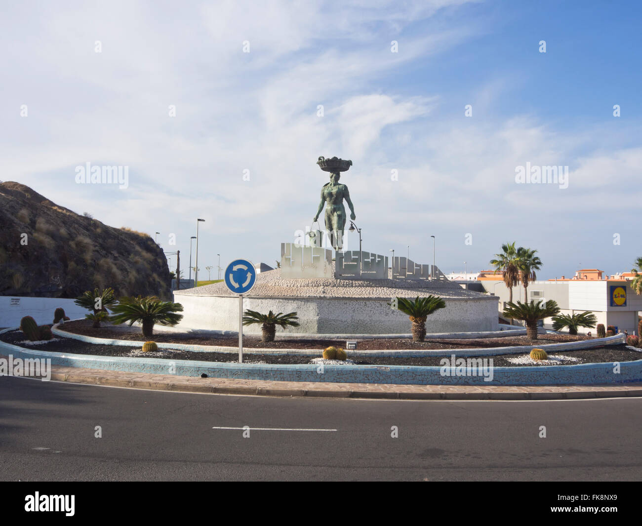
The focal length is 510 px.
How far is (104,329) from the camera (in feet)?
68.0

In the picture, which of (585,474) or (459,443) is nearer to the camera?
(585,474)

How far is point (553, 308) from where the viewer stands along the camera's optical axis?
19.0 m

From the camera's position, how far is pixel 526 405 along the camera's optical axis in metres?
10.7

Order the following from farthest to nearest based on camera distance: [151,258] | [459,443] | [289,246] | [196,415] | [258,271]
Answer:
[151,258]
[258,271]
[289,246]
[196,415]
[459,443]

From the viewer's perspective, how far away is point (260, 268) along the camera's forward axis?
48.9 meters

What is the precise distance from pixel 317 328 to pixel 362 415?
32.6 feet

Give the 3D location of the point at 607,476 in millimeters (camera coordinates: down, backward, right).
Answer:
(2572, -6102, 3442)

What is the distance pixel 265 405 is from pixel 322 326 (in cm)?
923

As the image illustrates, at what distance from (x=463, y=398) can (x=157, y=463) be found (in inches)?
282

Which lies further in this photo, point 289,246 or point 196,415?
point 289,246

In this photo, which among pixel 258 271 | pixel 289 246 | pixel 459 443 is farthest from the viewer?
pixel 258 271

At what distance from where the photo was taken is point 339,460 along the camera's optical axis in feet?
21.6

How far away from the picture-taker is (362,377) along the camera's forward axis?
40.2 feet

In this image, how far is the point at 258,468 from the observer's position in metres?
6.18

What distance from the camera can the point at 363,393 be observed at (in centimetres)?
1121

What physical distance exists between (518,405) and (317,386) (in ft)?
14.2

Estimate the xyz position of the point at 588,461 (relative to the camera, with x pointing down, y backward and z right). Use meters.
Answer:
(2.63, -6.73, 3.56)

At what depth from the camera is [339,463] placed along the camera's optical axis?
21.1ft

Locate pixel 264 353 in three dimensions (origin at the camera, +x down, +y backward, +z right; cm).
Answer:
(262, -1461, -163)

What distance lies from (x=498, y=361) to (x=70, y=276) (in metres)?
44.1

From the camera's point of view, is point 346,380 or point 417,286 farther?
point 417,286

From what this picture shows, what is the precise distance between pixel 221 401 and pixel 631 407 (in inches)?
334
